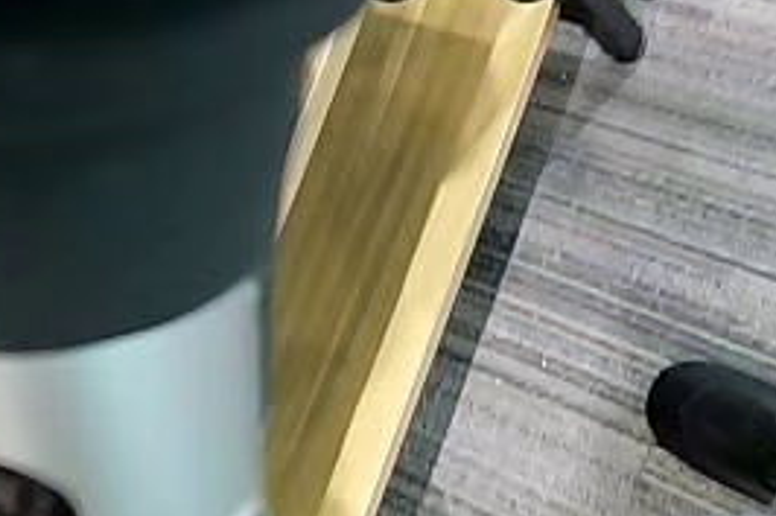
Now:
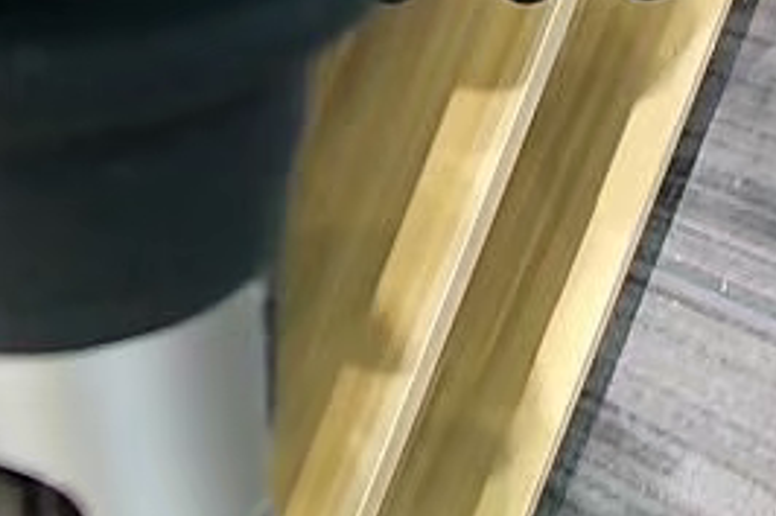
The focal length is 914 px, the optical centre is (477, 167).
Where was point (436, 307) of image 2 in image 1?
hidden
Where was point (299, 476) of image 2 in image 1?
out of view
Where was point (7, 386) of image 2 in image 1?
on the gripper
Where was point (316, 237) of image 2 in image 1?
hidden
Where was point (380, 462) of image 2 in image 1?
out of view
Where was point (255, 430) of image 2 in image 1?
on the gripper
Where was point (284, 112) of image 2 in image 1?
on the gripper
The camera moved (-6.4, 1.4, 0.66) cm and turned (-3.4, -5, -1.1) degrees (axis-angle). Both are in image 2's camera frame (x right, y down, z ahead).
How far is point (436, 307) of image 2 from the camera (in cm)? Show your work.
Match in image 1: hidden, so can't triangulate
Estimated depth ≈ 33.8 cm
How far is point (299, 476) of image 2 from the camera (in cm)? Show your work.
Match in image 1: out of view, so can't triangulate
Estimated depth ≈ 35.0 cm
